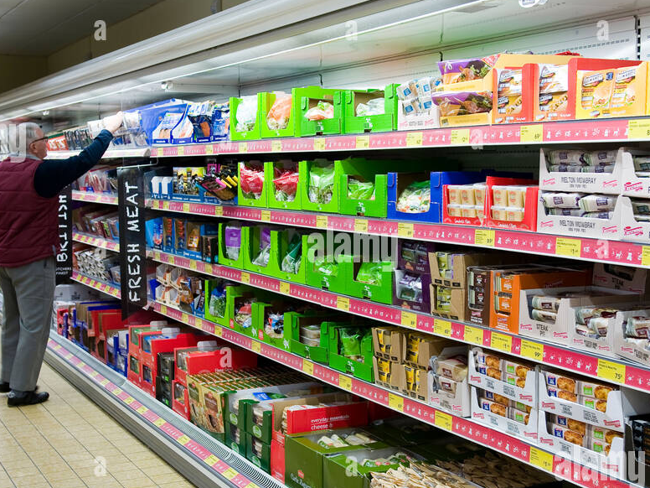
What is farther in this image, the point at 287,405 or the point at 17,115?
the point at 17,115

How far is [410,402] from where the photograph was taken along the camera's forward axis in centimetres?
352

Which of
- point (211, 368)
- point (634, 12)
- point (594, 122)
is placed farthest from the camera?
point (211, 368)

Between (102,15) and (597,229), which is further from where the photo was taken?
(102,15)

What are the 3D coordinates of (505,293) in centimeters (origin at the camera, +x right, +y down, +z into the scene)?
(61, 17, 300)

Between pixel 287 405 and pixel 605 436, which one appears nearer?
pixel 605 436

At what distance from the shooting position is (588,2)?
9.70 ft

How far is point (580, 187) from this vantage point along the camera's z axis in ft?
8.71

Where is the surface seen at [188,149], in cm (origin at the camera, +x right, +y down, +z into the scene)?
(-82, -57, 550)

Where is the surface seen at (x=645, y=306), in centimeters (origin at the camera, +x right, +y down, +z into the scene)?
(97, 19, 268)

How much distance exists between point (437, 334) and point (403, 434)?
995 mm

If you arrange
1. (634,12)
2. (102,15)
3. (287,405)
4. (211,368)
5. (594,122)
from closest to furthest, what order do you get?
(594,122), (634,12), (287,405), (211,368), (102,15)

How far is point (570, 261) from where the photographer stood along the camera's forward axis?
3419 millimetres

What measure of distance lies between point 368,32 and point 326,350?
1.46 metres

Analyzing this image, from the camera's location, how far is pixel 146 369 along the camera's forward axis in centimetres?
613

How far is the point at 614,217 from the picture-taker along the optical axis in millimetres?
2524

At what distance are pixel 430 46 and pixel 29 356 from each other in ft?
12.5

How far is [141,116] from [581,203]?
426cm

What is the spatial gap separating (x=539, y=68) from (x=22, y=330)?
15.5 ft

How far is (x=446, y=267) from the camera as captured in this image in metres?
3.29

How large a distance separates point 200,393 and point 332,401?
36.7 inches

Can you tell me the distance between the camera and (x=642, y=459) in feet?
8.01

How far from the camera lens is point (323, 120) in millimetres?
4113
